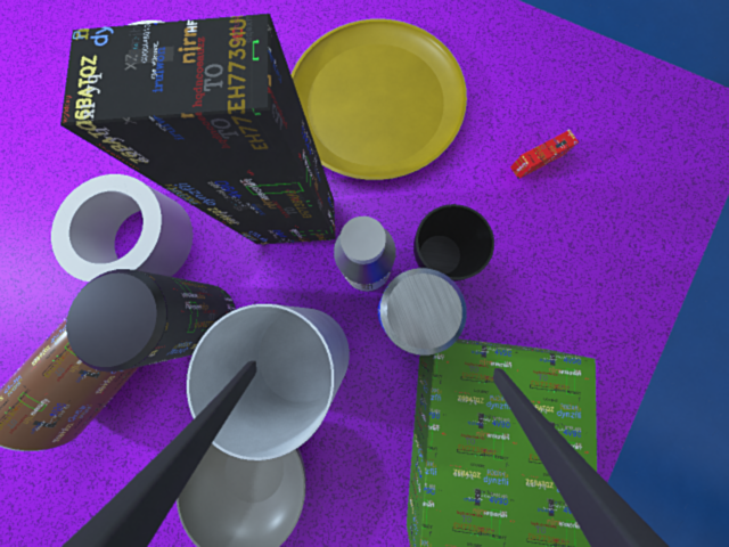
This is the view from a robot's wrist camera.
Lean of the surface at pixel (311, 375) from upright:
90 degrees
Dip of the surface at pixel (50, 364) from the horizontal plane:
3 degrees
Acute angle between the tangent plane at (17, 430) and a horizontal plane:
27 degrees
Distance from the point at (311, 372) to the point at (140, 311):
15.9 cm
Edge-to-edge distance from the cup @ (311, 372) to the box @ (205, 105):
7.5 cm
